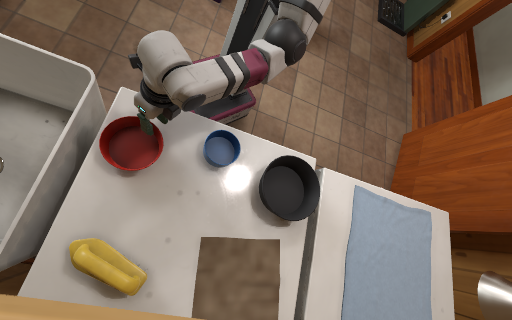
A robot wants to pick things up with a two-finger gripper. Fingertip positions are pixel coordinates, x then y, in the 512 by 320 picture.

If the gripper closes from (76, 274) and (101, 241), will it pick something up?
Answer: Yes

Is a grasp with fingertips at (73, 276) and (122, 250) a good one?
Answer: Yes

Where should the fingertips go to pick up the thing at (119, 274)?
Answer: [[84, 281], [117, 249]]

